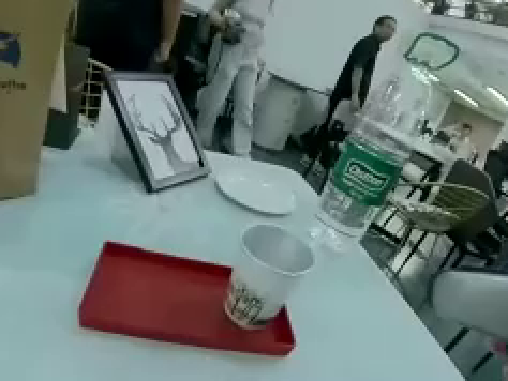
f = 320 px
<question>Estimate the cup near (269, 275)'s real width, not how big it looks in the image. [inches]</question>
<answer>2.2 inches</answer>
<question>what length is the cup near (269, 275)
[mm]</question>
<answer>99 millimeters</answer>
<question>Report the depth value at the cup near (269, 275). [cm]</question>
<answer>26.2 centimeters</answer>
